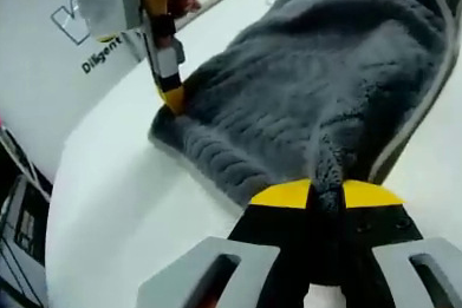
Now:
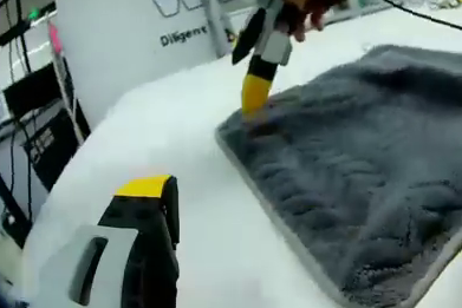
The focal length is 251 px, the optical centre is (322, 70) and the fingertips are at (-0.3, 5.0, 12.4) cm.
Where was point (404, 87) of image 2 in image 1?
[314, 28]
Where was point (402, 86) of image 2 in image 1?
[312, 27]
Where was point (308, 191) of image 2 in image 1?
[244, 160]
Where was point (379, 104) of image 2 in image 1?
[293, 53]
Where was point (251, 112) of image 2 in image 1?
[175, 103]
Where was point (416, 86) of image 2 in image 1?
[325, 23]
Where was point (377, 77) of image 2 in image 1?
[285, 26]
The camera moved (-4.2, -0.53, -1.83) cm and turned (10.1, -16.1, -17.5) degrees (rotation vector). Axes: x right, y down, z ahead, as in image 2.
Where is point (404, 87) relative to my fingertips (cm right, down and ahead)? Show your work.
In image 1: (314, 28)
Lens distortion: too large to triangulate
Depth by eye ≈ 31.2 cm
Right of the camera ≈ 10.6 cm
Down from the camera ≈ 2.3 cm
Offset = (right, down, depth) − fingertips = (10.6, 2.3, 31.2) − (-0.3, 5.0, 12.4) = (10.9, -2.7, 18.8) cm
Between the fingers? no
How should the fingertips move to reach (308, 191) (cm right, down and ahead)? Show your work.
In image 1: (244, 160)
Lens distortion: too large to triangulate
Depth by eye ≈ 17.9 cm
Right of the camera ≈ -1.1 cm
Down from the camera ≈ 9.5 cm
Offset = (right, down, depth) − fingertips = (-1.1, 9.5, 17.9) − (-0.3, 5.0, 12.4) = (-0.8, 4.5, 5.5) cm
Between the fingers? no
